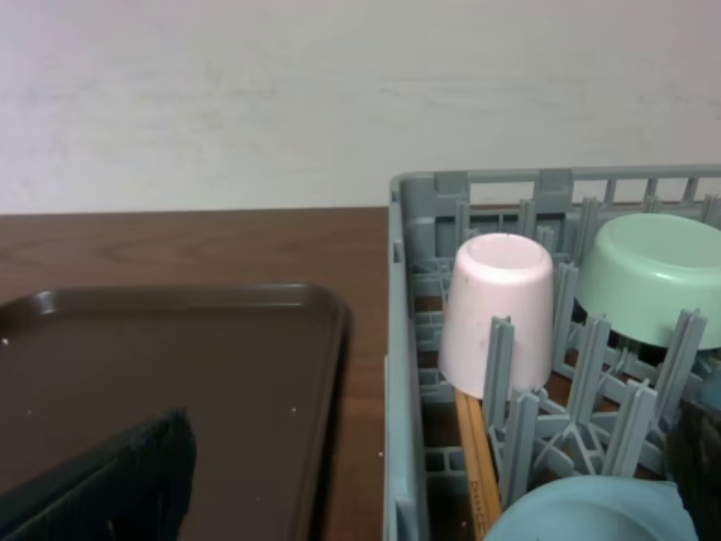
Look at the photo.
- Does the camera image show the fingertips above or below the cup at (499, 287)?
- below
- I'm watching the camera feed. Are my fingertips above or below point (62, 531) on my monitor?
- above
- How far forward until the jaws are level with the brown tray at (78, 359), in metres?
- about 0.231 metres
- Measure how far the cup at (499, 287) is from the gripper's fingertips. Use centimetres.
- about 17.5 centimetres
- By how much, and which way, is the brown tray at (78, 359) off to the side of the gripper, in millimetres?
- 263 millimetres left
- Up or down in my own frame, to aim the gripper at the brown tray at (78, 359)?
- down
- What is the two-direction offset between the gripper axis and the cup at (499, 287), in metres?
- 0.040 metres right, then 0.048 metres down
